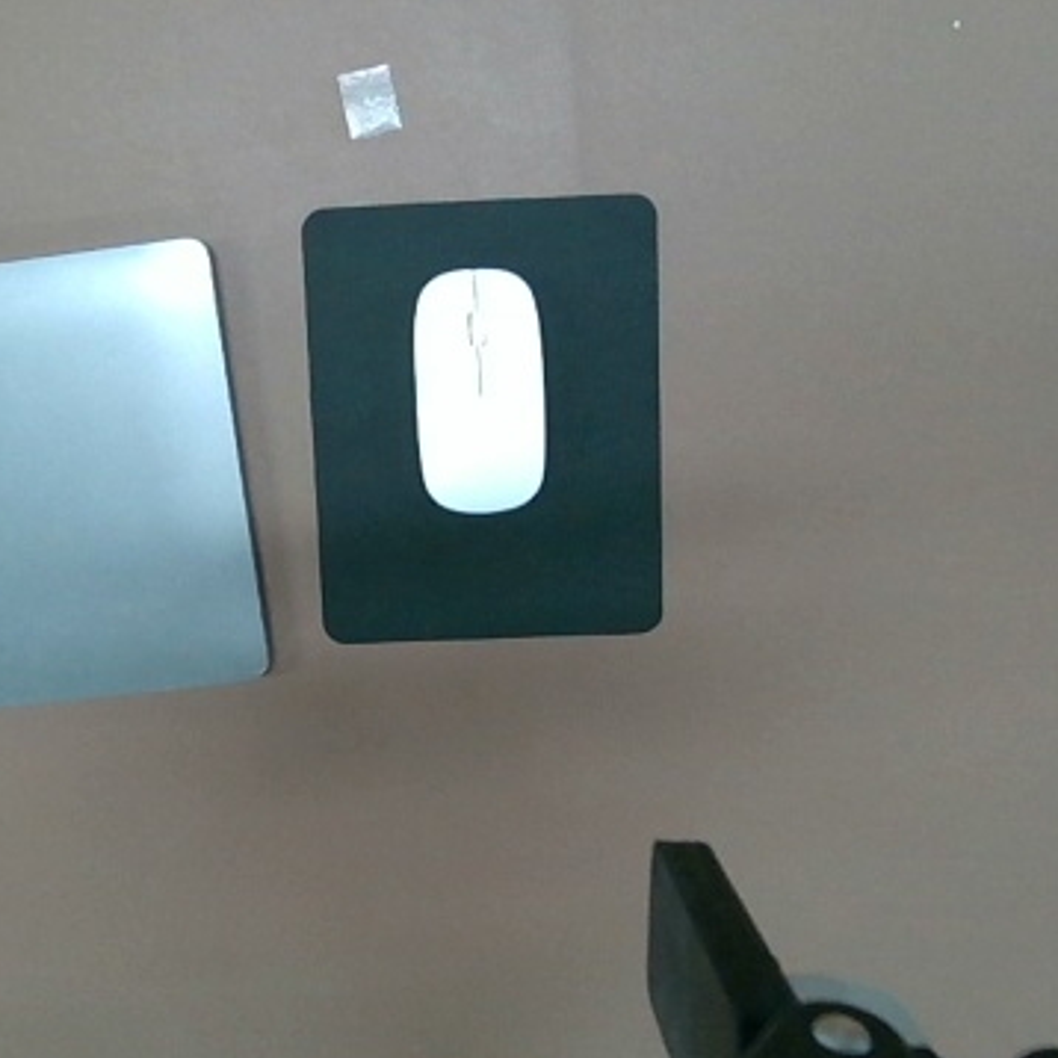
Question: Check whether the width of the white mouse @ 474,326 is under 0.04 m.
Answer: no

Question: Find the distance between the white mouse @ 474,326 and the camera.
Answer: approximately 0.528 m

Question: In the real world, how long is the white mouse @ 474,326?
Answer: approximately 0.113 m

